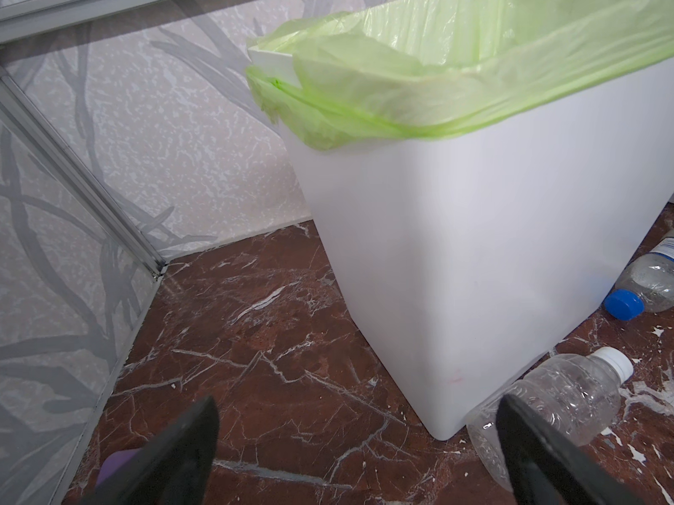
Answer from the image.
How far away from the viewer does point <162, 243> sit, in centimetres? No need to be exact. 65 cm
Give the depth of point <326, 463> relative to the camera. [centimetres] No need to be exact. 30 cm
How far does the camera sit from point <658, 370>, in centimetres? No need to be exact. 27 cm
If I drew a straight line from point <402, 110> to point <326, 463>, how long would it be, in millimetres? 327 mm
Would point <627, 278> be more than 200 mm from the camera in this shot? Yep
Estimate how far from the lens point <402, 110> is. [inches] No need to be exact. 3 in
